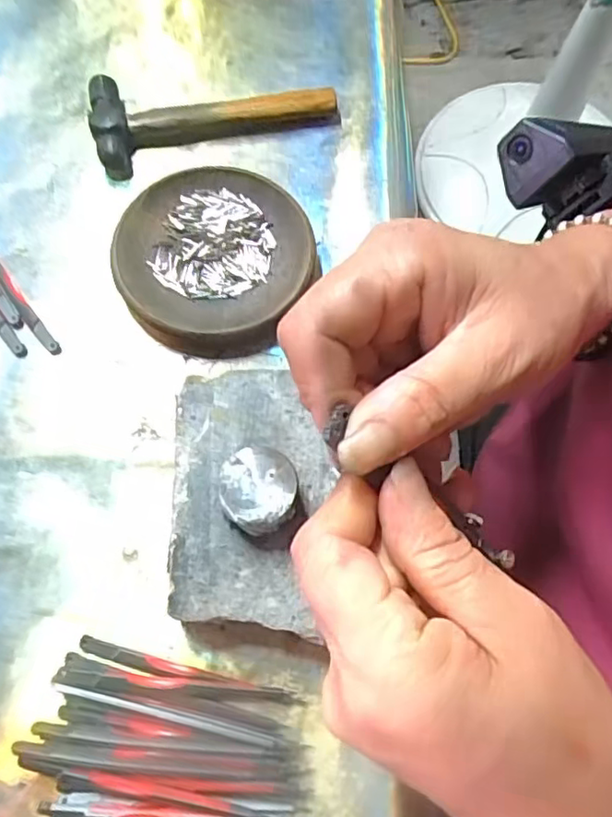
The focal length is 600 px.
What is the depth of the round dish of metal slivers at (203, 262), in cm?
35.1
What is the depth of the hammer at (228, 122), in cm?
38.9
